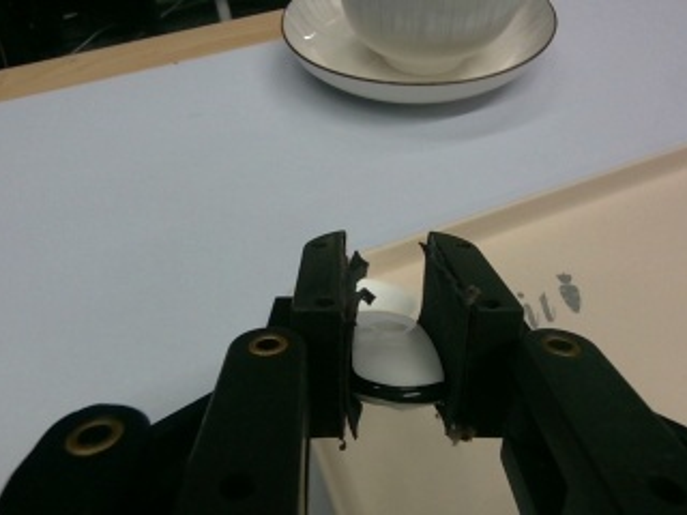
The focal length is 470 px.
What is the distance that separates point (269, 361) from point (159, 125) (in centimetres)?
27.6

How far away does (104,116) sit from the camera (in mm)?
311

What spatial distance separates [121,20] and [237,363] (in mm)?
2004

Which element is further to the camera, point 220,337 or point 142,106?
point 142,106

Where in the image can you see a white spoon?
(387,340)

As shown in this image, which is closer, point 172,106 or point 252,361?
point 252,361

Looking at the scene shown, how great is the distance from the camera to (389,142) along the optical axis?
0.912 ft

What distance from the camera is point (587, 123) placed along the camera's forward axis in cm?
28.1

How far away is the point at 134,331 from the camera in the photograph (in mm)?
206

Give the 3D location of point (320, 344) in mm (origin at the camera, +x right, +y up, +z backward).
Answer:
(-4, -15, -78)

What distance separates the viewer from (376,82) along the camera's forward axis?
26.3cm

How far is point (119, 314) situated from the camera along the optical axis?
21.2cm

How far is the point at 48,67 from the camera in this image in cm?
39.6

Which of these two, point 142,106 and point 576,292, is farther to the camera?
point 142,106

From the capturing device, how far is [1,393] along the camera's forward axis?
191mm

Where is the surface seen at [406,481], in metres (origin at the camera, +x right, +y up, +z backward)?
(0.022, -0.077, -0.160)

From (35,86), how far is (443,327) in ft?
1.384

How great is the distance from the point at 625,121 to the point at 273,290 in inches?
9.24
